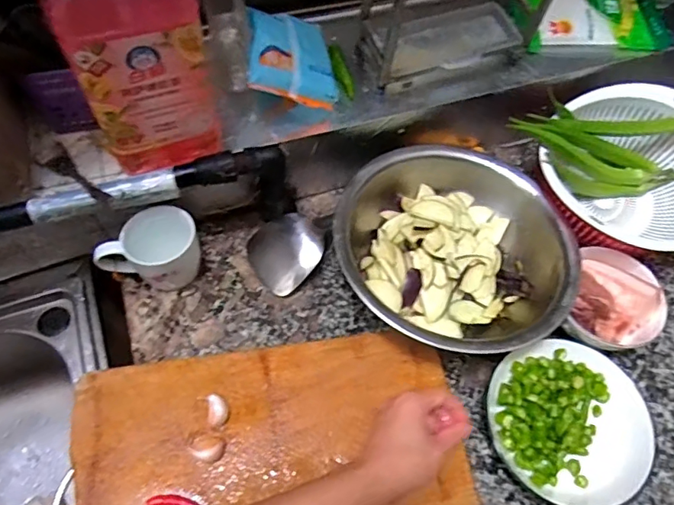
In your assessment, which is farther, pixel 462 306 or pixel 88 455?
pixel 462 306

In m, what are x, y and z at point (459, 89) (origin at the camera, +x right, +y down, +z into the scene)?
(0.158, -0.210, 0.644)

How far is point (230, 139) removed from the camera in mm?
568

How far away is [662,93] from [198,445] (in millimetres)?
725

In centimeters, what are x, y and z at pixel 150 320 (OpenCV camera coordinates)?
(-21.7, 8.0, 58.3)

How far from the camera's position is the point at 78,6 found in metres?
0.37

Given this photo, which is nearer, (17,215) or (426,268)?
(17,215)

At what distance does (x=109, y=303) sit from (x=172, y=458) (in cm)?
26.7

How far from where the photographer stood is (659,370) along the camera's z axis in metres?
0.59

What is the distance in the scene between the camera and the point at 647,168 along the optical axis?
672mm

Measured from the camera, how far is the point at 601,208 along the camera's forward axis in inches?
27.16

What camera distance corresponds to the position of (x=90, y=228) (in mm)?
586

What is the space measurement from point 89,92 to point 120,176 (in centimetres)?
12.7

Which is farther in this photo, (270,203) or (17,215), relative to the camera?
(270,203)

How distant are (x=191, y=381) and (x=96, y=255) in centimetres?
17.7

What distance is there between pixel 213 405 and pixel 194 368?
0.05 meters

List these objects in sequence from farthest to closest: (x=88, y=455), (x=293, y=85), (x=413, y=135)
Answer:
(x=413, y=135) → (x=293, y=85) → (x=88, y=455)

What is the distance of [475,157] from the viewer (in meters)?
0.64

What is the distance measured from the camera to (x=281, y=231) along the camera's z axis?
63.3 centimetres

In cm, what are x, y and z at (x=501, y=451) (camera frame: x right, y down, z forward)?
(17.2, 20.8, 52.6)

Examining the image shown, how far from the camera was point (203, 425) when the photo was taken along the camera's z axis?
514 mm

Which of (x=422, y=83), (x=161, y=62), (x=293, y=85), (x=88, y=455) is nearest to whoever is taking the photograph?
(x=161, y=62)

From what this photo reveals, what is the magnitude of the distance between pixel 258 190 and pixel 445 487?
39.6 centimetres
